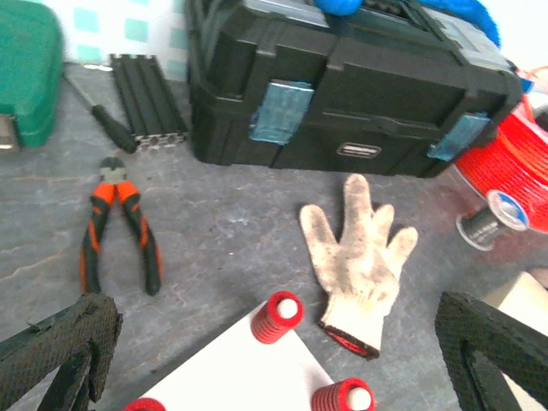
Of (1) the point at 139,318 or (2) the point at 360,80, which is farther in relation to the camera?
(2) the point at 360,80

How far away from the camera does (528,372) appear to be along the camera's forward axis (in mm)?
64

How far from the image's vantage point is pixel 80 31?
0.432 m

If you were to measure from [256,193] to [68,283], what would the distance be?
21.3cm

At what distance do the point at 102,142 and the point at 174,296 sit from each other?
0.199 m

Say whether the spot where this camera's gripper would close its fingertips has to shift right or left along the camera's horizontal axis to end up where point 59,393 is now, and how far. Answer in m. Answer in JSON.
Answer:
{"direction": "left", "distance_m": 0.057}

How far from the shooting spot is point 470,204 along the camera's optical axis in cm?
55.7

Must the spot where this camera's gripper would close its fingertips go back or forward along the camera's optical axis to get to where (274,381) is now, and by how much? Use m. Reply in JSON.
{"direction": "forward", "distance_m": 0.185}

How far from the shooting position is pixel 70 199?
12.69 inches

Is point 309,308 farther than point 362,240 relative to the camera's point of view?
No

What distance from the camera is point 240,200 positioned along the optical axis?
394 mm

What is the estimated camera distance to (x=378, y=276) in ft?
1.201

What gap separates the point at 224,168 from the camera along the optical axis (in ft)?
1.360

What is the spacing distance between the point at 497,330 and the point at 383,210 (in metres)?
0.378

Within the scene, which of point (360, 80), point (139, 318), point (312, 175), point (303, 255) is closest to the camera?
point (139, 318)

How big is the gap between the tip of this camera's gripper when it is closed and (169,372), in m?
0.223

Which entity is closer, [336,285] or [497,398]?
[497,398]

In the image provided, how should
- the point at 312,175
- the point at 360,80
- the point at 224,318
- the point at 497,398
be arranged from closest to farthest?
the point at 497,398 < the point at 224,318 < the point at 360,80 < the point at 312,175

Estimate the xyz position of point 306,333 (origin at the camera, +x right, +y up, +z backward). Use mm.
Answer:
(17, -117, -332)

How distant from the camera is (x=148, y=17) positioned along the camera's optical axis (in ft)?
1.441

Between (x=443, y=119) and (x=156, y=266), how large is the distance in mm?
365

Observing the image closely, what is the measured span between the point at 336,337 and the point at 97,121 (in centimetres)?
35.9

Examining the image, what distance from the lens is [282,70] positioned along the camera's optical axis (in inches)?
12.13

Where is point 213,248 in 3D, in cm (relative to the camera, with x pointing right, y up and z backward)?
(-7.8, -3.6, -34.7)

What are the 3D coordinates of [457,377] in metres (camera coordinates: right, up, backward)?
(0.043, -0.042, -0.088)

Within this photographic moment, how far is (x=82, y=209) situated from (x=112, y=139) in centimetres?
9.3

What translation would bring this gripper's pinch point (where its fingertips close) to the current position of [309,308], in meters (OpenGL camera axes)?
(0.020, -0.064, -0.252)
